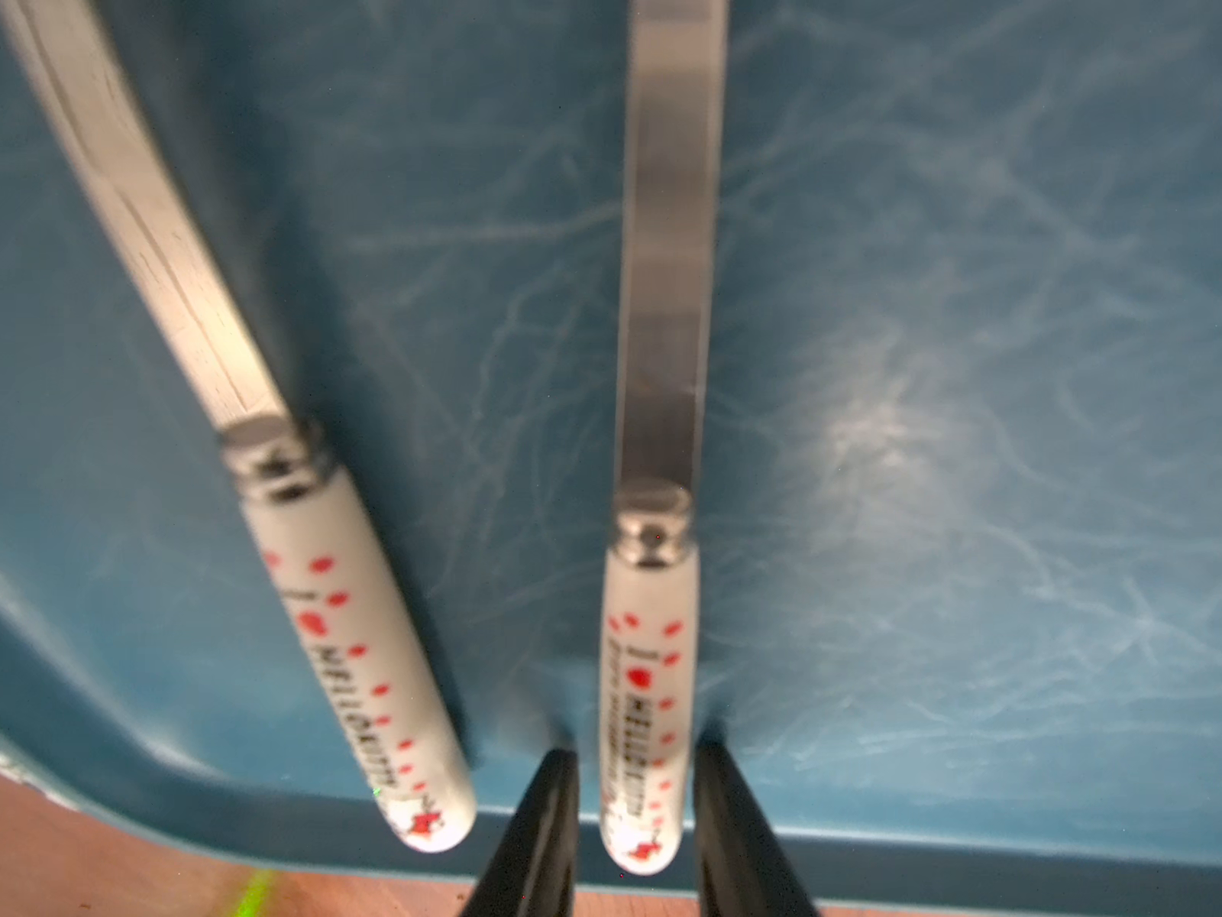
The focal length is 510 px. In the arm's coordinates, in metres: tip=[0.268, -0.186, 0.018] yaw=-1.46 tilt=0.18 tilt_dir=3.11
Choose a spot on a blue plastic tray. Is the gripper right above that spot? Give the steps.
Blue plastic tray: at (1045, 485)
Spot straight below the gripper: (644, 751)
Gap right in the picture ≈ 0.044 m
Gap up in the picture ≈ 0.062 m
Picture right, in the arm's axes = (cos(yaw), sin(yaw)) = (cos(-1.46), sin(-1.46)) = (0.111, -0.994)
Picture up, in the arm's axes = (-sin(yaw), cos(yaw)) = (0.994, 0.111)
Move = gap right × picture right + gap up × picture up = 0.044 × (0.111, -0.994) + 0.062 × (0.994, 0.111) = (0.067, -0.037) m
New position = tip + move = (0.268, -0.186) + (0.067, -0.037) = (0.335, -0.223) m
Distance to move = √(0.067² + (-0.037)²) = 0.077 m
Lined up (within 0.02 m)? 0.077 ≥ 0.02, so no
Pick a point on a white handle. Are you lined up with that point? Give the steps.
White handle: at (311, 533)
Spot straight below the gripper: (644, 751)
Gap right in the picture ≈ -0.036 m
Gap up in the picture ≈ 0.058 m
Picture right, in the arm's axes = (cos(yaw), sin(yaw)) = (cos(-1.46), sin(-1.46)) = (0.111, -0.994)
Picture up, in the arm's axes = (-sin(yaw), cos(yaw)) = (0.994, 0.111)
Move = gap right × picture right + gap up × picture up = -0.036 × (0.111, -0.994) + 0.058 × (0.994, 0.111) = (0.054, 0.042) m
New position = tip + move = (0.268, -0.186) + (0.054, 0.042) = (0.322, -0.144) m
Distance to move = √(0.054² + 0.042²) = 0.068 m
Lined up (within 0.02 m)? 0.068 ≥ 0.02, so no
